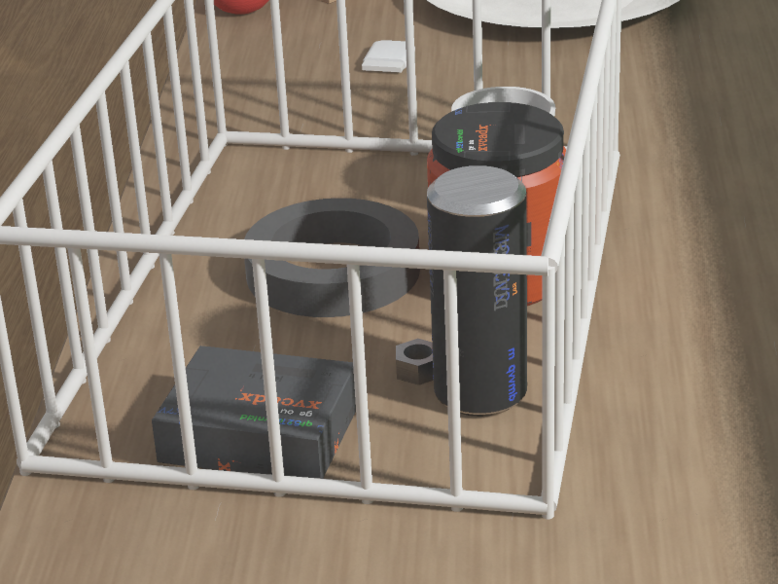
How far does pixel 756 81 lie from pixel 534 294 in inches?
14.79

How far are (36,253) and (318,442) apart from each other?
1.636 metres

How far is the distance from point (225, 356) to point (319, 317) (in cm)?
10.4

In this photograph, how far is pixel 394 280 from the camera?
3.646 ft

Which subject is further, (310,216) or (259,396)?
(310,216)

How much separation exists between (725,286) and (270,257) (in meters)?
0.361

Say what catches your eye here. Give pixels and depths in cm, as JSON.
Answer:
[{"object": "box", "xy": [242, 413], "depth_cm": 96.8}]

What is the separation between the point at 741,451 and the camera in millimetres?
968

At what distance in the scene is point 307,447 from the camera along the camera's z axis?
94.9 centimetres

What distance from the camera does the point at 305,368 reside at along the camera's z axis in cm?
100.3

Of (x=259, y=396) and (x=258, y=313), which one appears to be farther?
(x=259, y=396)

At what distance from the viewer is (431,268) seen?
860mm

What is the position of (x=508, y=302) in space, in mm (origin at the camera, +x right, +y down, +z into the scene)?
(64, 5, 970)

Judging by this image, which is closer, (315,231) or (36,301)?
(36,301)

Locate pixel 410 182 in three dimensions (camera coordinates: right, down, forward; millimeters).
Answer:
(15, -76, 1256)

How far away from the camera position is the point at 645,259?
1150 millimetres

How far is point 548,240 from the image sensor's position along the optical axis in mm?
865

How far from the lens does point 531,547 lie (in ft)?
2.973
